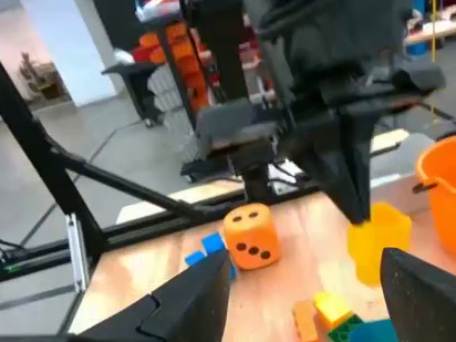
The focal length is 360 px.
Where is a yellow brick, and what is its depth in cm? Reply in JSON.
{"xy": [330, 304], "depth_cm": 45.3}
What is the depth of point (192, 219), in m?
0.743
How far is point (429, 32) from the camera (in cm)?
202.4
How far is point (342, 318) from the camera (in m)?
0.435
